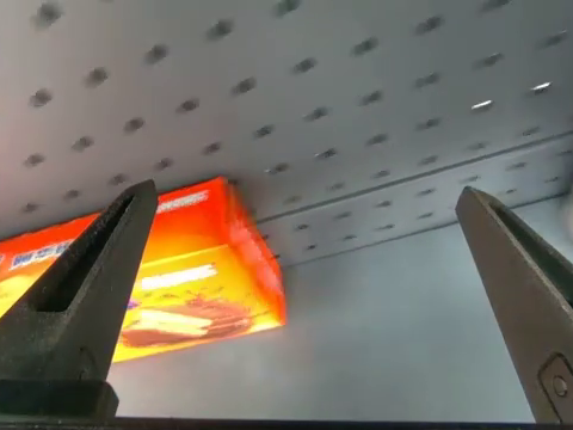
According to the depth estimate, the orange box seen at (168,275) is 17.9 centimetres from the camera.
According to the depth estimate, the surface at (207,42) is 14.2 centimetres from the camera.
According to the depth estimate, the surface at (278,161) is 19.2 centimetres from the camera.
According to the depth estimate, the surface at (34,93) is 14.6 centimetres from the camera.
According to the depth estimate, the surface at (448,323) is 22.4 centimetres from the camera.
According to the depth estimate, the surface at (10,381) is 6.3 centimetres from the camera.
